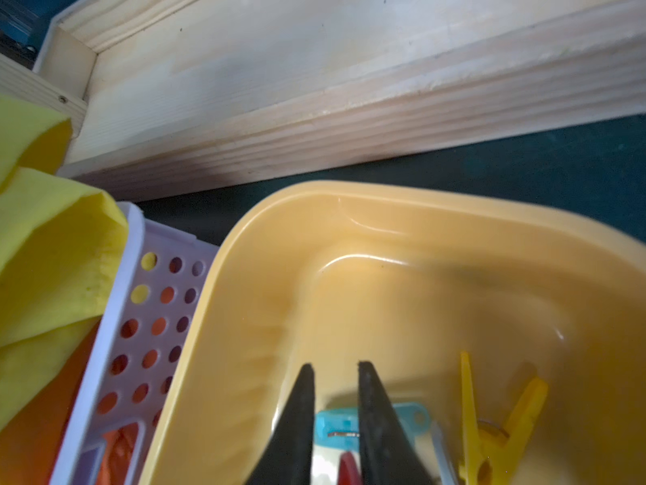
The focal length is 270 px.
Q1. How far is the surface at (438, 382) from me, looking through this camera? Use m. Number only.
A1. 0.132

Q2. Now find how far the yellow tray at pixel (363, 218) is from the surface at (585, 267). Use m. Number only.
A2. 0.079

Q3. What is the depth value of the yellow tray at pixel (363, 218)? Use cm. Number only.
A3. 12.4

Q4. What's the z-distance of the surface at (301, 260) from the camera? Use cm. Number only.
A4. 15.8

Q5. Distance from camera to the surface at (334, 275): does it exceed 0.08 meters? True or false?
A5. True.

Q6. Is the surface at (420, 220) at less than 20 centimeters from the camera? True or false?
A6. True.

